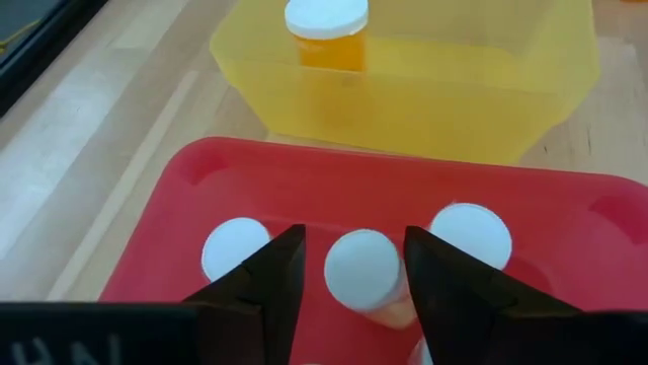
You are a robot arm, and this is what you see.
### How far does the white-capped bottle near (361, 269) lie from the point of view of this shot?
Depth: 0.107 meters.

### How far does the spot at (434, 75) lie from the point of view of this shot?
Depth: 0.232 meters.

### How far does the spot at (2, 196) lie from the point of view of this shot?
Depth: 0.230 meters.

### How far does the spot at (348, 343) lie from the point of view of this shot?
Depth: 0.155 meters.

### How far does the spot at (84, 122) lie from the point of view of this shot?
Depth: 0.259 meters.

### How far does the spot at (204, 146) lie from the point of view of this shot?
Depth: 0.142 meters.

